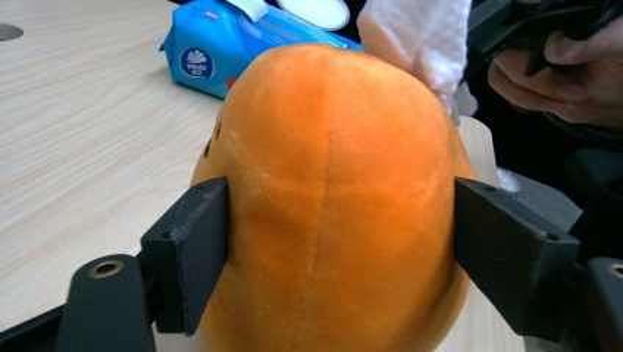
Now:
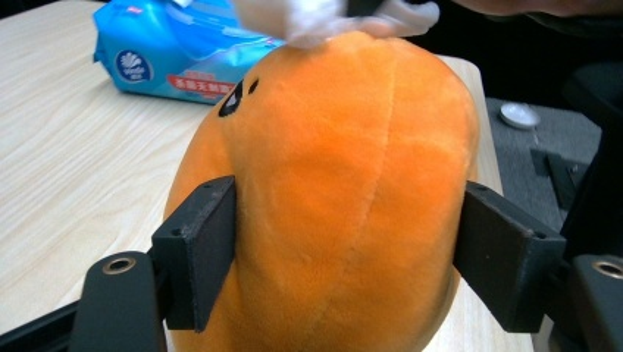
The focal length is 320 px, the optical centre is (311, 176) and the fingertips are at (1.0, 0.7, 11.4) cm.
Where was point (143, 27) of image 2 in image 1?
[216, 31]
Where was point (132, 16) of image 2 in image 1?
[209, 20]
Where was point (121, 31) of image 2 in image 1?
[195, 30]
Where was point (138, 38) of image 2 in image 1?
[210, 40]
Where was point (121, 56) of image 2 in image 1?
[188, 51]
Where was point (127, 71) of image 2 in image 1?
[189, 65]
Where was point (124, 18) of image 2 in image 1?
[200, 19]
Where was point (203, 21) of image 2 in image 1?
[269, 38]
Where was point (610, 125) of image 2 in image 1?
[598, 204]
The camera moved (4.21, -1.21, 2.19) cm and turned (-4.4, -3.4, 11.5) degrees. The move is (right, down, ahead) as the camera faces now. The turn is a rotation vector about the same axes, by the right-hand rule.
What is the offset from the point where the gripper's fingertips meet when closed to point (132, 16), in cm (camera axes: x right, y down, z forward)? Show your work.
Same point in image 1: (209, 20)
Lens distortion: small
With the camera's turn undone = (209, 20) rotated by (4.4, 3.4, -11.5) degrees = (194, 15)
Parallax in x = 194 − 132 = 62 px
Pixels from centre = 194 − 311 = -117 px
Depth = (focal length × move right − pixels from centre × move ahead) / parallax = (320 × 4.21 − (-117) × 2.19) / 62 = (1347.2 − (-256.23)) / 62 = 1603.43 / 62 = 25.9 cm
Right of the camera ≈ -14.6 cm
Down from the camera ≈ -13.0 cm
From the fingertips = (right, down, depth) − fingertips = (-14.6, -13.0, 25.9) − (1.0, 0.7, 11.4) = (-15.6, -13.7, 14.5) cm
Is that point where the fingertips would close? no
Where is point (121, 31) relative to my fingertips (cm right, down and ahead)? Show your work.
Same point in image 1: (195, 30)
Lens distortion: small
With the camera's turn undone = (195, 30) rotated by (4.4, 3.4, -11.5) degrees = (183, 28)
Parallax in x = 183 − 121 = 62 px
Pixels from centre = 183 − 311 = -128 px
Depth = (focal length × move right − pixels from centre × move ahead) / parallax = (320 × 4.21 − (-128) × 2.19) / 62 = (1347.2 − (-280.32)) / 62 = 1627.52 / 62 = 26.3 cm
Right of the camera ≈ -15.8 cm
Down from the camera ≈ -12.1 cm
From the fingertips = (right, down, depth) − fingertips = (-15.8, -12.1, 26.3) − (1.0, 0.7, 11.4) = (-16.8, -12.8, 14.9) cm
Is that point where the fingertips would close? no
